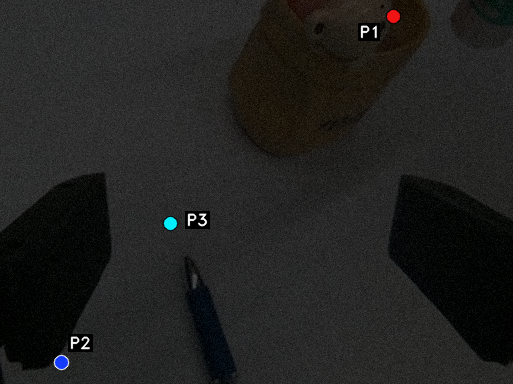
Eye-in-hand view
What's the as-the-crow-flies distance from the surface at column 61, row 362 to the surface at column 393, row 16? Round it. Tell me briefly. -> 0.23 metres
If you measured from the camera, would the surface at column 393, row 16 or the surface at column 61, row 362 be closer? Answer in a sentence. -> That would be the surface at column 61, row 362.
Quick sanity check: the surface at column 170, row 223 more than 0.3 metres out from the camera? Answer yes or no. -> no
